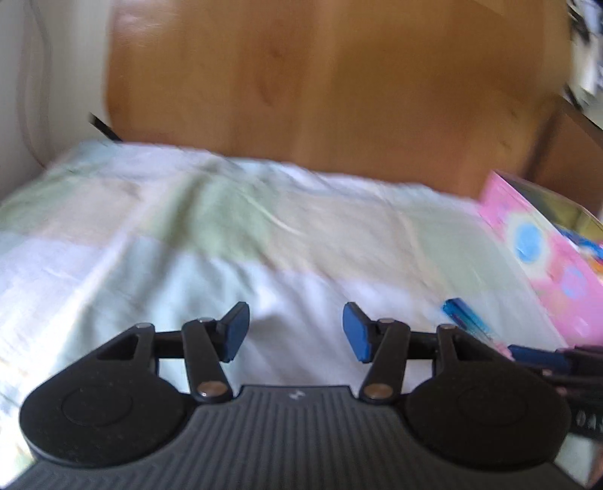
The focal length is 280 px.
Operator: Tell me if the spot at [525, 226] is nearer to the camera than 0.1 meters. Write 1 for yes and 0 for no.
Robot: 0
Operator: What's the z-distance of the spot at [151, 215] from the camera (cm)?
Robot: 22.3 centimeters
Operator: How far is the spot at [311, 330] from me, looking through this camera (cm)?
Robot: 16.4 centimeters
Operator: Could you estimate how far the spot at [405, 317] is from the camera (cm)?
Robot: 18.1 centimeters
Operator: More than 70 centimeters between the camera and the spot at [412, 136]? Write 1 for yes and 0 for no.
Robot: 0
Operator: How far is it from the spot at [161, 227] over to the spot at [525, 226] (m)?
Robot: 0.391 meters
